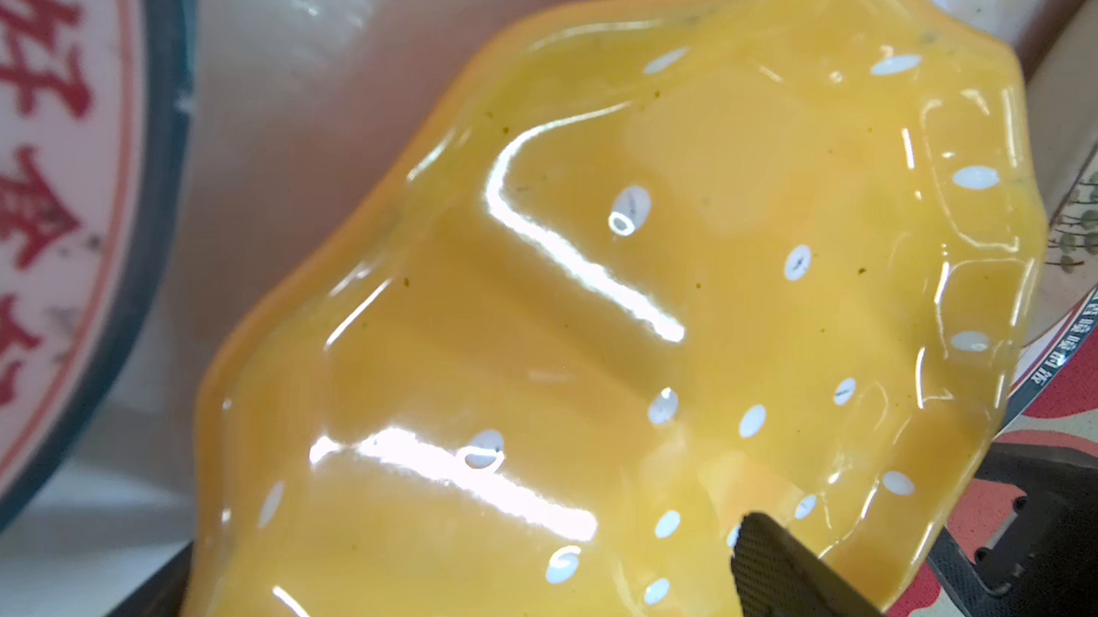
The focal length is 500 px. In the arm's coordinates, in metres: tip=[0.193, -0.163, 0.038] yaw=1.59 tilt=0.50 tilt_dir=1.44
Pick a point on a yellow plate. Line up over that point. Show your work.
Yellow plate: pixel (662, 308)
Going straight down, the gripper lands at: (476, 513)
Gap right in the picture ≈ 0.044 m
Gap up in the picture ≈ 0.030 m
Picture right, in the arm's axes = (cos(yaw), sin(yaw)) = (cos(1.59), sin(1.59)) = (-0.019, 1.000)
Picture up, in the arm's axes = (-sin(yaw), cos(yaw)) = (-1.000, -0.019)
Move = gap right × picture right + gap up × picture up = 0.044 × (-0.019, 1.000) + 0.030 × (-1.000, -0.019) = (-0.031, 0.043) m
Target = tip + move = (0.193, -0.163) + (-0.031, 0.043) = (0.162, -0.120) m
Length of the move = √((-0.031)² + 0.043²) = 0.053 m
Lined up before moving (within 0.02 m)? 0.053 ≥ 0.02, so no
